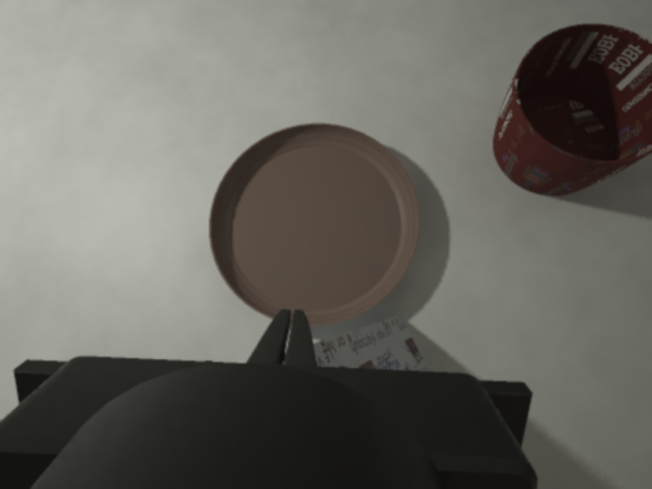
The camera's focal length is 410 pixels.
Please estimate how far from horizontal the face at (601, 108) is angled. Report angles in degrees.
81
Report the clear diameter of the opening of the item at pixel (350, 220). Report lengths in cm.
16.1
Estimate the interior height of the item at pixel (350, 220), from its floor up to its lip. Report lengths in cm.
1.5
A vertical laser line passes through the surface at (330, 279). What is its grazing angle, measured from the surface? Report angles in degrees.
90
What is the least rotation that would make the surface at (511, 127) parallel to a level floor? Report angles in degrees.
86
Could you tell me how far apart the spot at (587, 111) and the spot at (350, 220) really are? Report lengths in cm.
21.3
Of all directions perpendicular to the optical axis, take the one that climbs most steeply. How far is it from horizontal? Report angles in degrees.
16
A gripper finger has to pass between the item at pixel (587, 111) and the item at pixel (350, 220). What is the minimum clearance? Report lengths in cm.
7.2
